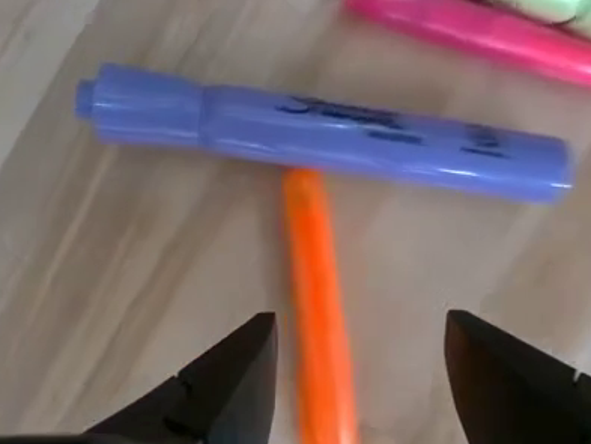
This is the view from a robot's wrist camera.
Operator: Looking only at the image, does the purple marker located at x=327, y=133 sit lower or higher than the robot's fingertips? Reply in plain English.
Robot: In the image, the purple marker located at x=327, y=133 appears higher than the robot's fingertips.
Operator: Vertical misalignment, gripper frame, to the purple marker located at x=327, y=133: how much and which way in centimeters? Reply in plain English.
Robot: The end-effector-frame vertical offset from the gripper line to the purple marker located at x=327, y=133 comes out to 4.1 centimetres up.
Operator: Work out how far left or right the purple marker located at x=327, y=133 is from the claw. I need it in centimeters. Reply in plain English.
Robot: Lining my fingers up with the purple marker located at x=327, y=133 takes a sideways move of 0.9 centimetres left.
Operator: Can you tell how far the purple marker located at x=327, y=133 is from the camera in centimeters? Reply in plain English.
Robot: In camera coordinates, the purple marker located at x=327, y=133 has a depth of 11.4 centimetres.
